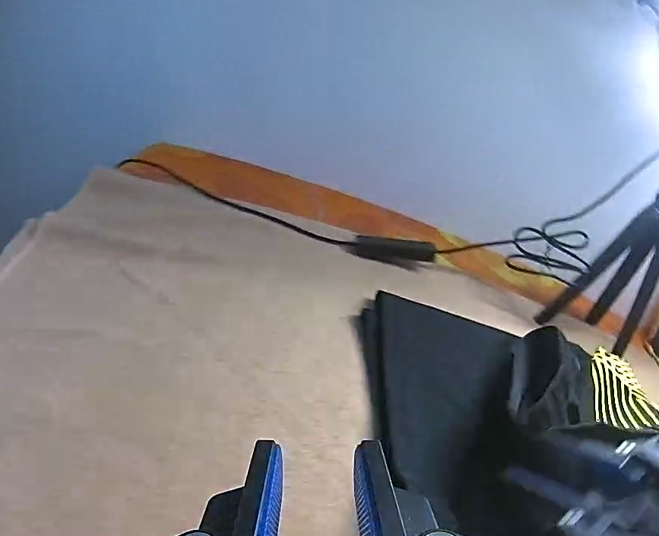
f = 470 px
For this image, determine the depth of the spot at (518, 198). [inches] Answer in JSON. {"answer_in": 18}
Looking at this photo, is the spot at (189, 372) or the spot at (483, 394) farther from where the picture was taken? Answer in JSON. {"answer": "spot at (483, 394)"}
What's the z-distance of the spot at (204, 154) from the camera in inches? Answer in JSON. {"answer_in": 18}
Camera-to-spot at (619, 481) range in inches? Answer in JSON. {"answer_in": 5}
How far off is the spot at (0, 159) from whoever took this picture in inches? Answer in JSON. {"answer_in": 19}
